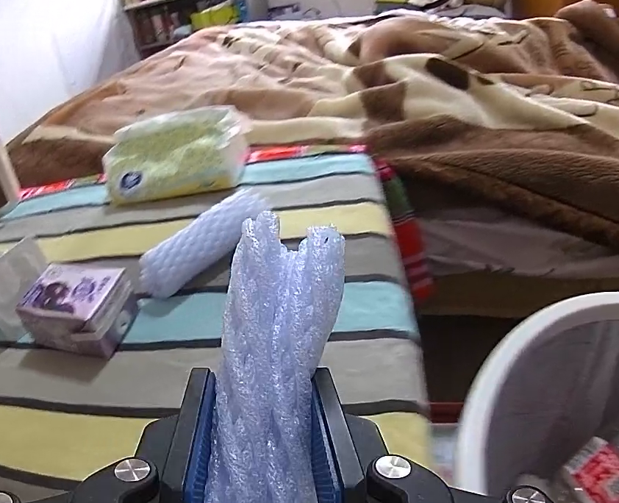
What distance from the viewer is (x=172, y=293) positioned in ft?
0.984

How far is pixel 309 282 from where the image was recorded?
120mm

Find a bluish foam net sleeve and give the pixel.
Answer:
(272,417)

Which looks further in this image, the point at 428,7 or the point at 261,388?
the point at 428,7

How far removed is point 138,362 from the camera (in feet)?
0.848

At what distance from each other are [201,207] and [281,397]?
0.327 metres

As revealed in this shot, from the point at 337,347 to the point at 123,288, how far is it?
0.465ft

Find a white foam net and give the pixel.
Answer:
(202, 244)

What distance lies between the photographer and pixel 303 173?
1.431 feet

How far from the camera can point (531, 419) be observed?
26.3cm

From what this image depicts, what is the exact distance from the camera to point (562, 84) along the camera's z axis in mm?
742

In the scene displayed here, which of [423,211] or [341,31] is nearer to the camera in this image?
[423,211]

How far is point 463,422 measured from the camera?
19.8cm

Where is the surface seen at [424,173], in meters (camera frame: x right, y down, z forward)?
(0.130, -0.087, 0.493)

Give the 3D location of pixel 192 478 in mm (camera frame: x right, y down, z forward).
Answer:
(-21, 42, 75)

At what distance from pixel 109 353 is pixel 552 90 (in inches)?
33.54

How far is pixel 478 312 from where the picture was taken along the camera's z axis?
1.849 feet

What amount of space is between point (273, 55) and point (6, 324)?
3.268 feet

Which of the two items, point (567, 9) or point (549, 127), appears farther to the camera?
point (567, 9)
